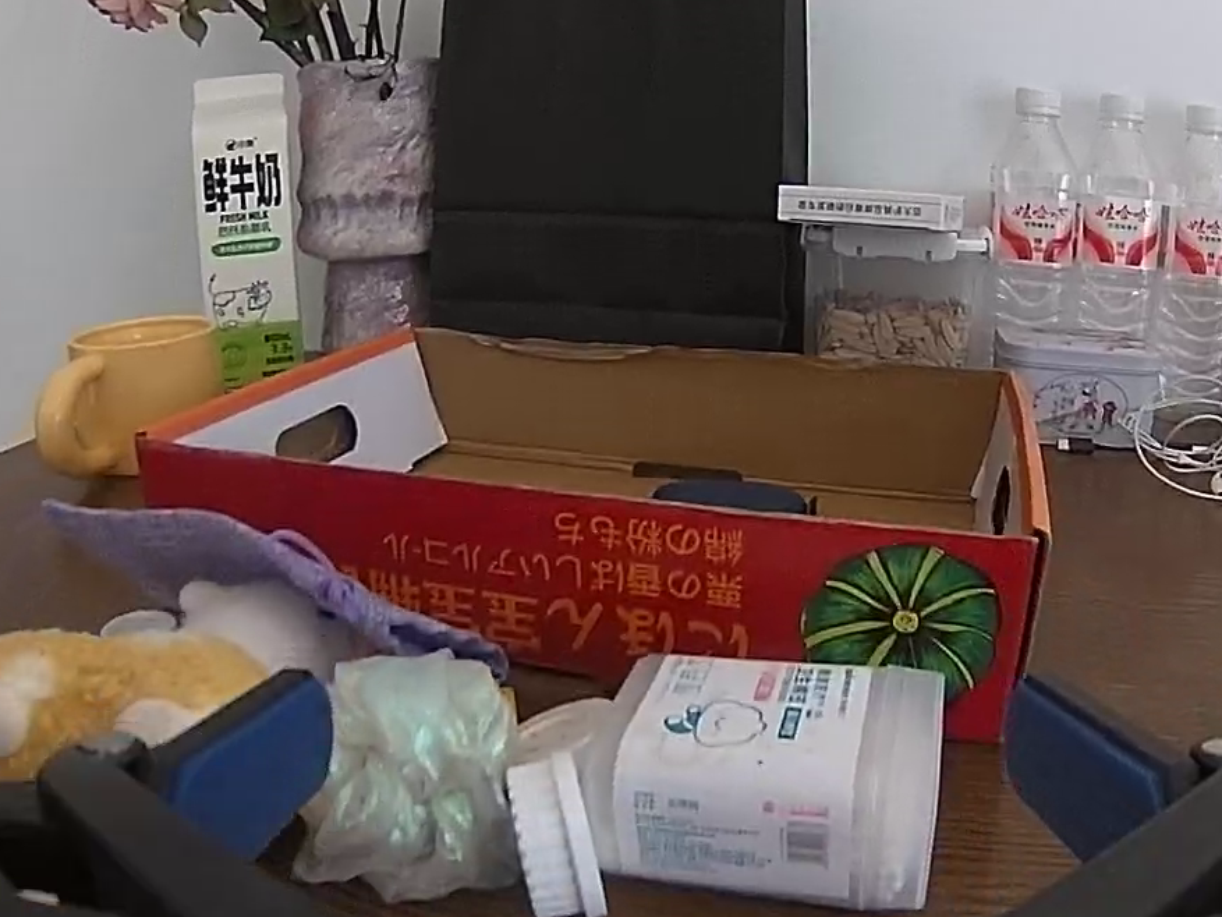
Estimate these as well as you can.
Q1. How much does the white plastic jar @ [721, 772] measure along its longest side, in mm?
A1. 96 millimeters

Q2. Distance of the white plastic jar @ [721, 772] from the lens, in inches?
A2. 8.9 inches

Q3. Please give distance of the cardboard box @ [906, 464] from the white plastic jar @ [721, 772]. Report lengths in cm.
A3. 31.1 centimeters

